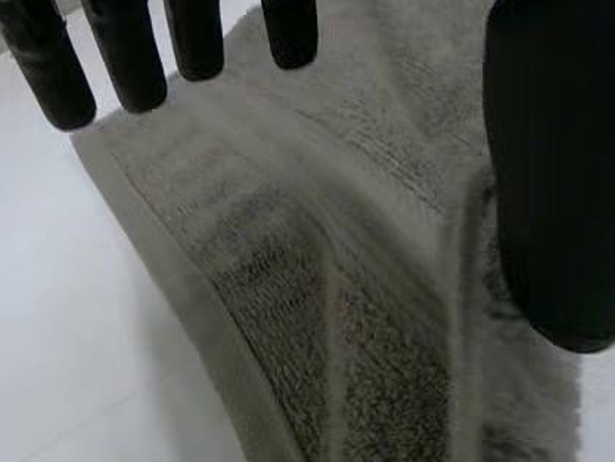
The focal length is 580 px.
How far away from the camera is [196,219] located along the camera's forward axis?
10.18 inches

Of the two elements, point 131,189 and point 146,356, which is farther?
point 131,189

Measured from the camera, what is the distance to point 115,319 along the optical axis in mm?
249

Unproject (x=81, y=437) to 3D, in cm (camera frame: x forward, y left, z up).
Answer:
(21.1, 8.4, -7.7)

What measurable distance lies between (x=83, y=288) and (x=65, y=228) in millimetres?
60

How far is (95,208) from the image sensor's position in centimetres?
31.7

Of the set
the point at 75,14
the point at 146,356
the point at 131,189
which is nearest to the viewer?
the point at 146,356

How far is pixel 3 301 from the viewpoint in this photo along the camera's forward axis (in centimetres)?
29.1

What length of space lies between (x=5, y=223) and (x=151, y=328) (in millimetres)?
172

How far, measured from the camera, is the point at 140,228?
0.914 ft

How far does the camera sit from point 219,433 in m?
0.190

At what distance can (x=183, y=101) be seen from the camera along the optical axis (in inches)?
14.19

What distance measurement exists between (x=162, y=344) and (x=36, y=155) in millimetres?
240

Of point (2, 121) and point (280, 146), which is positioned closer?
point (280, 146)

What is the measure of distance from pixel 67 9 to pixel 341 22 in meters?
0.408

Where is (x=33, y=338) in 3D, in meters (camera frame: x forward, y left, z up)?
(0.262, 0.126, -0.050)

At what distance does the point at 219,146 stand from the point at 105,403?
137mm

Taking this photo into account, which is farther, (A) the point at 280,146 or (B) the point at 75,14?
(B) the point at 75,14

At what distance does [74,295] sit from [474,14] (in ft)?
0.817

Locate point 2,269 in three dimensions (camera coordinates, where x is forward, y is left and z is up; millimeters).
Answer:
(315, 169, -21)

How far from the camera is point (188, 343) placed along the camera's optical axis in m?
0.218

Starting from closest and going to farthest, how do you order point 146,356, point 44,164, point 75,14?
point 146,356 → point 44,164 → point 75,14

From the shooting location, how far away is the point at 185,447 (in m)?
0.193
